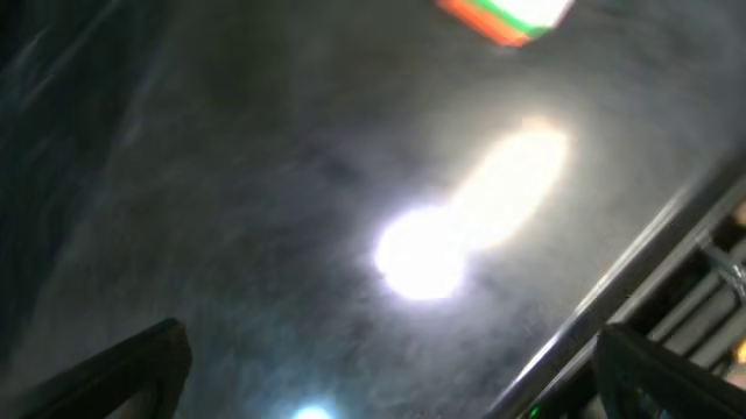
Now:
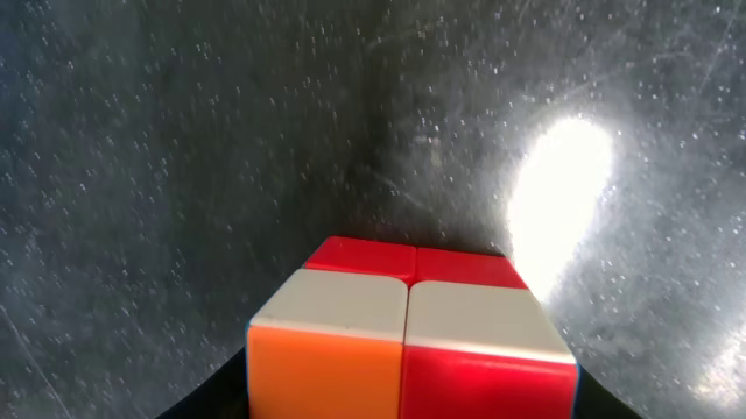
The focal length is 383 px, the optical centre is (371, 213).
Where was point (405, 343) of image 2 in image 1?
out of view
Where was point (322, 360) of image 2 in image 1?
out of view
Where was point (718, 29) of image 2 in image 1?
out of view
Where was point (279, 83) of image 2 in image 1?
out of view
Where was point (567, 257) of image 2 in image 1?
out of view
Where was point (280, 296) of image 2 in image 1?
out of view
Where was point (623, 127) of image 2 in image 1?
out of view
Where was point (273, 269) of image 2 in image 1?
out of view
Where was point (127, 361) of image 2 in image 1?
out of view
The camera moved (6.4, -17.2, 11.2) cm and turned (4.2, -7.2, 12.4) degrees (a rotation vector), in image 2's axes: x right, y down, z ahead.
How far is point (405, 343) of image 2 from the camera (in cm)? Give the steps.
Match in image 1: out of view, so can't triangulate
Depth ≈ 6.2 cm
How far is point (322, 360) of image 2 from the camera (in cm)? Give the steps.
Match in image 1: out of view, so can't triangulate
Depth ≈ 6.3 cm
